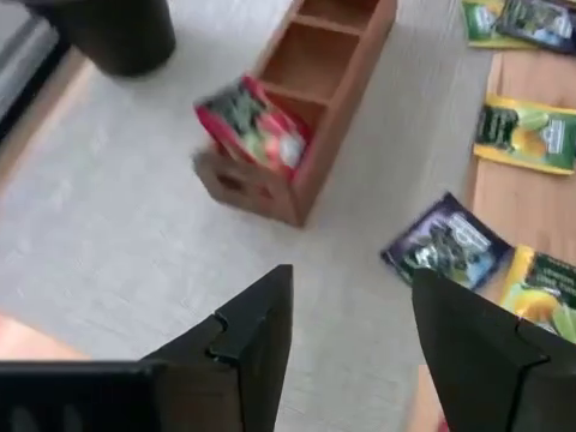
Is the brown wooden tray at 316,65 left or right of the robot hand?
left
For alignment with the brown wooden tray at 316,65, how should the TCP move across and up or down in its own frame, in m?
left: 0.020 m, up: 0.066 m
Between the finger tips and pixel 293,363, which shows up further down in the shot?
pixel 293,363
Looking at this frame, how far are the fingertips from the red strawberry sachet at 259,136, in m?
0.188 m
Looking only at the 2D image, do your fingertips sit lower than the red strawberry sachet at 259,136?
yes
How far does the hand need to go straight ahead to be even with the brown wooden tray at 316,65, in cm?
28.4 cm
